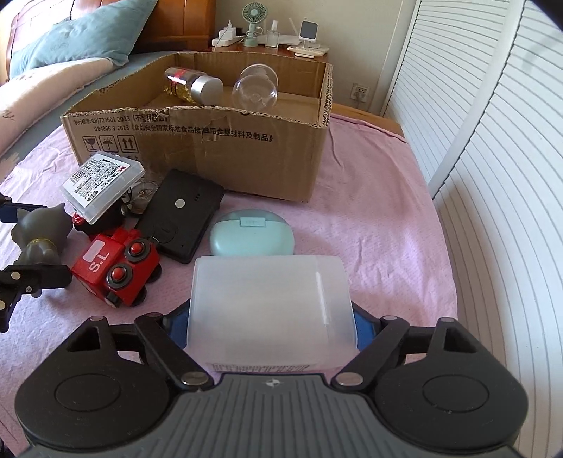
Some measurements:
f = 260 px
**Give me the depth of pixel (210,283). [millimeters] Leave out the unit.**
118

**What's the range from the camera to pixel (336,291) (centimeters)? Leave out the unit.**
12

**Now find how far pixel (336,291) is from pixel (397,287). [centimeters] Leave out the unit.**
9

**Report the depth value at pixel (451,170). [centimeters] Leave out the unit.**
46

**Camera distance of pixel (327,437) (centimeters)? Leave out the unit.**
4

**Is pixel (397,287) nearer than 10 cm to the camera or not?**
No.

